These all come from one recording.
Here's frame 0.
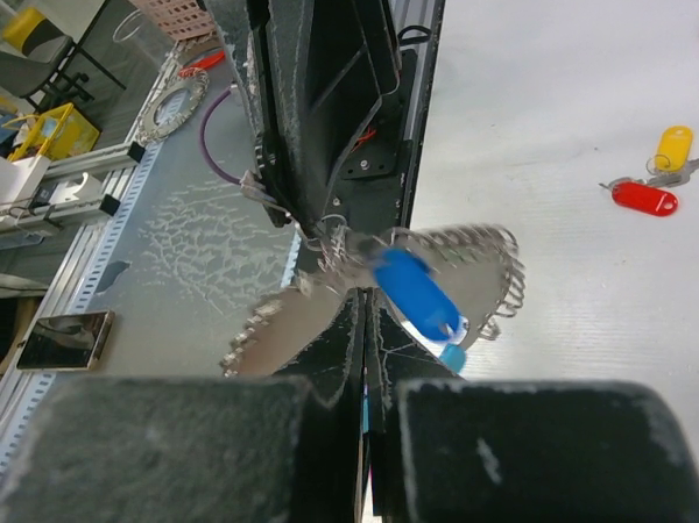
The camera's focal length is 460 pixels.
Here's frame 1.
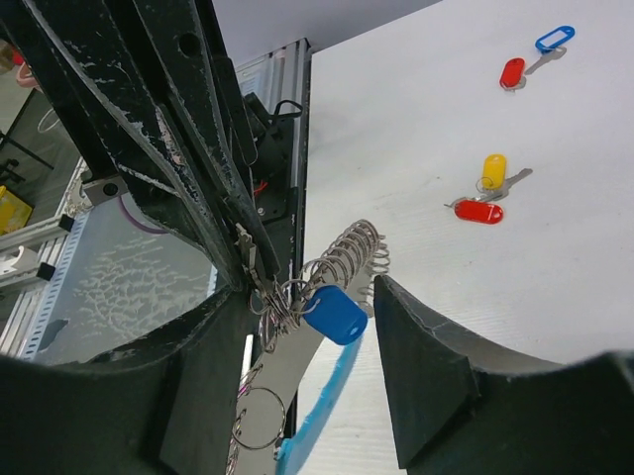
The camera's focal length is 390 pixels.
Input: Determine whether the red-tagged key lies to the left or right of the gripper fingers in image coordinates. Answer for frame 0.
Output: right
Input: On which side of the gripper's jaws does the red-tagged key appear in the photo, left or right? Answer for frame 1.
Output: right
